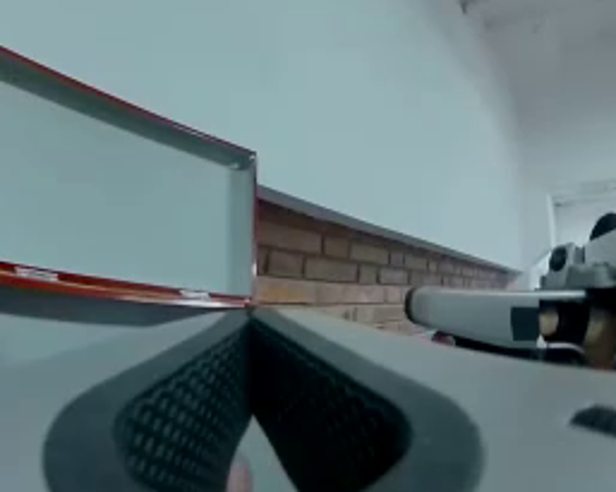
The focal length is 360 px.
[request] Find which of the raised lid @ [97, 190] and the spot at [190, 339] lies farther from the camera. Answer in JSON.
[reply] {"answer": "raised lid @ [97, 190]"}
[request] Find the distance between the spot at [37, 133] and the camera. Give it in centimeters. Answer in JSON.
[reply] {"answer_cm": 28.4}
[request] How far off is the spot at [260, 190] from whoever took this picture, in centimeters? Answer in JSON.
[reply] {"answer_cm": 57.1}
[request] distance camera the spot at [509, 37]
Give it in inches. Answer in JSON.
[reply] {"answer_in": 92.4}
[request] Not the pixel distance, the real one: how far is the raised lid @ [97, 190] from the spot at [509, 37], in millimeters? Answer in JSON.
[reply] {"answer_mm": 3081}
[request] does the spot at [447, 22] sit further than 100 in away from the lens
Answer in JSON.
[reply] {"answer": false}
